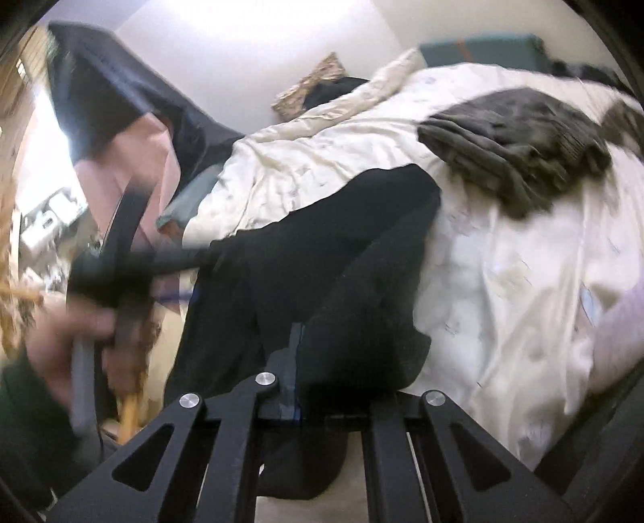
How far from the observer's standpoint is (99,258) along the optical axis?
13.6 cm

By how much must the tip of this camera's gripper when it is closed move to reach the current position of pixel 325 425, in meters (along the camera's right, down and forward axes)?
(0.003, 0.015, -0.060)

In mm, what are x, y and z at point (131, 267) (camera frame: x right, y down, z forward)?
(-140, -1, 155)

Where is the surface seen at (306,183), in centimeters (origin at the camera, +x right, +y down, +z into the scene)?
(-1.7, -24.4, 68.4)

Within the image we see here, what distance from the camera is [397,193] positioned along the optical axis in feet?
1.260

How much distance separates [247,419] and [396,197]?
15.34 inches

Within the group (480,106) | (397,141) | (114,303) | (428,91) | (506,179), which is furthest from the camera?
(428,91)

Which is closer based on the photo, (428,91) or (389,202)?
(389,202)

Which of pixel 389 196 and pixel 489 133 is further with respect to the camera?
pixel 389 196

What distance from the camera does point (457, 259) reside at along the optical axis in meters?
0.265

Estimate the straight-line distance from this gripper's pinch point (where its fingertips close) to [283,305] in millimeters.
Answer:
222

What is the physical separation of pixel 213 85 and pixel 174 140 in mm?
731

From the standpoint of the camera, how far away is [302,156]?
0.873 meters

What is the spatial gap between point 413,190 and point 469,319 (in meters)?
0.248

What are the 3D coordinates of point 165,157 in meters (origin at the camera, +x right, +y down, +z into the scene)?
(-0.520, -0.391, 0.702)

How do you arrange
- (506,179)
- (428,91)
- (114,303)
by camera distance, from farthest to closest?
(428,91), (506,179), (114,303)

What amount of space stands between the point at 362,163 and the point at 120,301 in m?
0.599

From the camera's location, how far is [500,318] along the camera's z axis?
0.547 ft

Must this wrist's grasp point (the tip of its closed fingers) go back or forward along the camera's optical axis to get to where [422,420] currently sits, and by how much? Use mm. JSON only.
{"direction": "back", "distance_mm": 68}

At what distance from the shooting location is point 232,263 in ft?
1.643

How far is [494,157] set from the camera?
0.210m

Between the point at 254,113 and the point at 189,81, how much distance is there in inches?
22.68

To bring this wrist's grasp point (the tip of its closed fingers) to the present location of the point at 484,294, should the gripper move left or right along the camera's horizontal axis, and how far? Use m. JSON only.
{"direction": "right", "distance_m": 0.168}

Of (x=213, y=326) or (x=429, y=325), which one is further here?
(x=213, y=326)

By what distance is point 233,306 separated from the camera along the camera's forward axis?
41.7cm

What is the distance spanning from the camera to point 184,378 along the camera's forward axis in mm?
351

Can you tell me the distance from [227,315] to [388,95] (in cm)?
120.3
